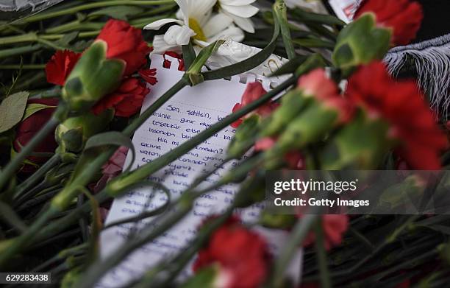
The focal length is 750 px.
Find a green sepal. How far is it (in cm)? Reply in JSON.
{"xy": [358, 145], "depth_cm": 32.9}
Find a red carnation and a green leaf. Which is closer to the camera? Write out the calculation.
Red carnation: pixel (400, 114), depth ≈ 32.3 cm
Green leaf: pixel (248, 61), depth ≈ 45.5 cm
Depths: 32.3 < 45.5
Closer to the camera: red carnation
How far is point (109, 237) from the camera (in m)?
0.409
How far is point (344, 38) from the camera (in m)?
0.403
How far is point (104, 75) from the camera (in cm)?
40.8
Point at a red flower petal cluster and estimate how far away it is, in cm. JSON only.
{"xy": [116, 48], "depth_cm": 41.0}
